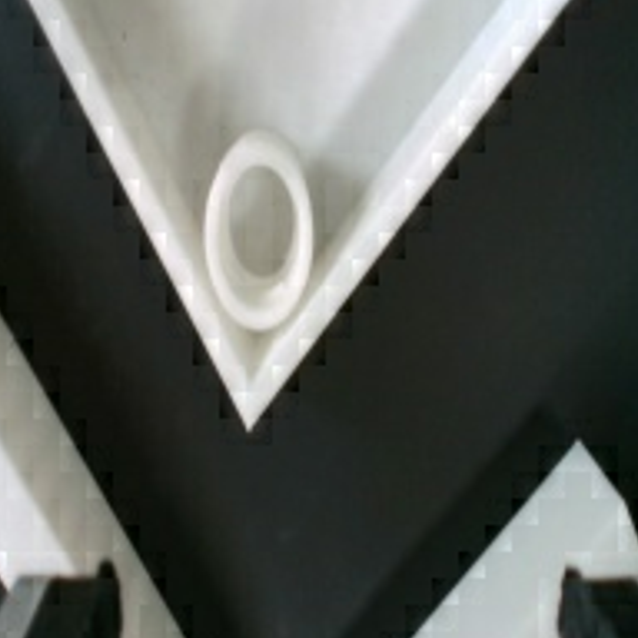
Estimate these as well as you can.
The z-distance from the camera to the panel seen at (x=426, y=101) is 7.2 in.
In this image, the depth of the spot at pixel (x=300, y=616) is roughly 8.3 in.
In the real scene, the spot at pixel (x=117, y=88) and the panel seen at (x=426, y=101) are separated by 4.0 in, point to point.
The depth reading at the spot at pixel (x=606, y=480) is 7.7 in.
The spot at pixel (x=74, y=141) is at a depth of 6.9 in.
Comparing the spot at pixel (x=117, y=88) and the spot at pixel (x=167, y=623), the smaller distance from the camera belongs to the spot at pixel (x=117, y=88).
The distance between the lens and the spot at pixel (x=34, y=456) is 6.7 in.
